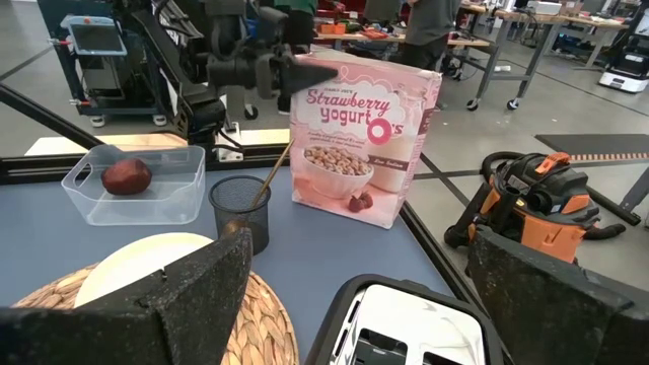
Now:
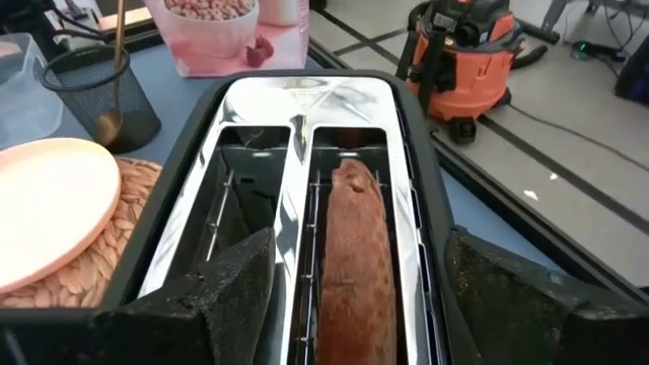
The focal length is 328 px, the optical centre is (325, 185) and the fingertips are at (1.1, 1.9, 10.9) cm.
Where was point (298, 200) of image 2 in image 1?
out of view
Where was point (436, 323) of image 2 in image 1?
out of view
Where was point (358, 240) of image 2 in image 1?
out of view
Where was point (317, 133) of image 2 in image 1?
[424, 354]
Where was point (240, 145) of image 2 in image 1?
[367, 340]
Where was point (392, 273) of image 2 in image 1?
out of view
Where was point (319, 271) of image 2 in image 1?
out of view
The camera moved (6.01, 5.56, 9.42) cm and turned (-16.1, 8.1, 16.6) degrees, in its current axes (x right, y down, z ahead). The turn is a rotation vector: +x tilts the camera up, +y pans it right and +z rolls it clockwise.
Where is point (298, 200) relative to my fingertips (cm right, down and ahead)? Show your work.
Match in image 1: out of view, so can't triangulate
Estimated depth ≈ 12.9 cm
Right of the camera = (x - centre x) × depth / focal length = (298 - 325) × 12.9 / 328 = -1.1 cm
Down from the camera = (y - centre y) × depth / focal length = (200 - 185) × 12.9 / 328 = 0.6 cm
Offset = (right, down, depth) - fingertips = (-1.1, 0.6, 12.9) - (1.1, 1.9, 10.9) = (-2.2, -1.3, 2.0) cm
Between the fingers? no
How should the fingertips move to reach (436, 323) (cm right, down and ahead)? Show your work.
Match in image 1: out of view, so can't triangulate
Estimated depth ≈ 9.8 cm
Right of the camera = (x - centre x) × depth / focal length = (436 - 325) × 9.8 / 328 = 3.3 cm
Down from the camera = (y - centre y) × depth / focal length = (323 - 185) × 9.8 / 328 = 4.1 cm
Offset = (right, down, depth) - fingertips = (3.3, 4.1, 9.8) - (1.1, 1.9, 10.9) = (2.2, 2.2, -1.1) cm
Between the fingers? no
